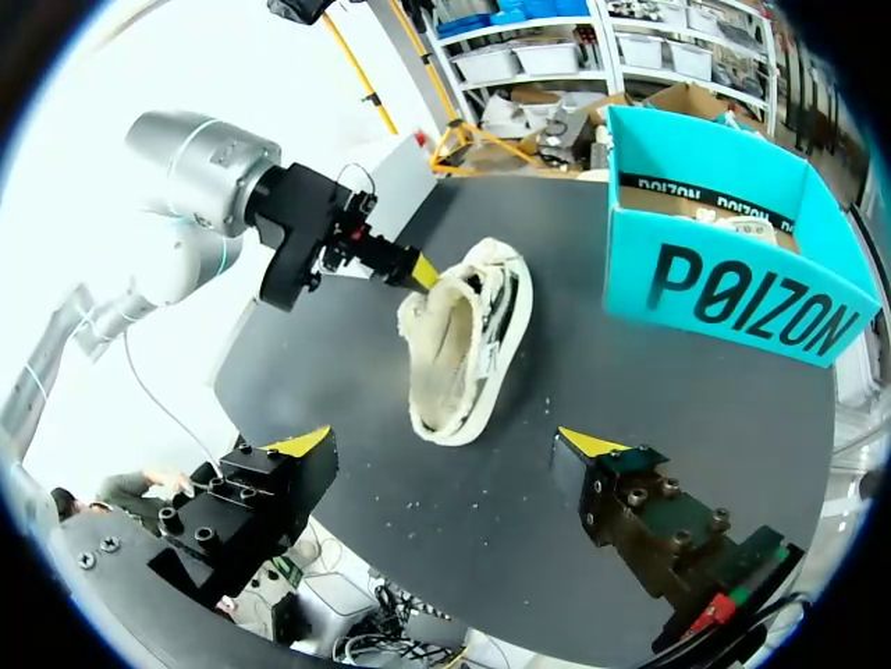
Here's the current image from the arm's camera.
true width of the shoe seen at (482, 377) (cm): 13.5
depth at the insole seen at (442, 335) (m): 0.320
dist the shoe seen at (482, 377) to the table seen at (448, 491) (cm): 13.0
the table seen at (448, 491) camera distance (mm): 283
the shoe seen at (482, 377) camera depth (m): 0.289
